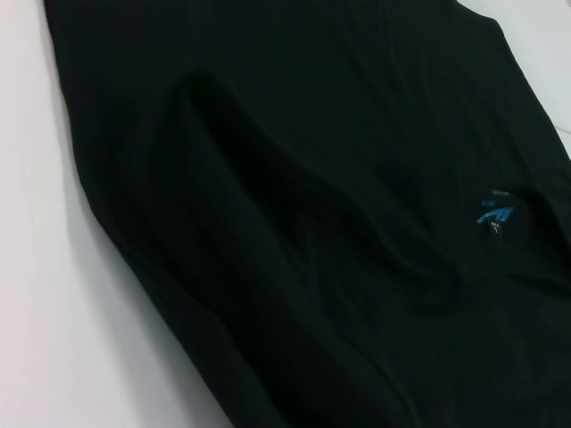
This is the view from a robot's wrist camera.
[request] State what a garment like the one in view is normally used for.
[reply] It is normally worn on the body as clothing.
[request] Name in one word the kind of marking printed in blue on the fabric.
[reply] Logo
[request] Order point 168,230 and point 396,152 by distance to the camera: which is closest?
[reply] Point 168,230, I think.
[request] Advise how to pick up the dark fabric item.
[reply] Pinch a raised fold gently and lift it slowly so the fabric doesn't slip.
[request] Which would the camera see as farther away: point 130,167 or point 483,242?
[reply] That's point 483,242.
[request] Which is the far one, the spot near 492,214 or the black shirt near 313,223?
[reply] The spot near 492,214, it's more distant.
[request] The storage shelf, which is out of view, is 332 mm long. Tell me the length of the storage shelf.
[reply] The storage shelf is 332 mm long.
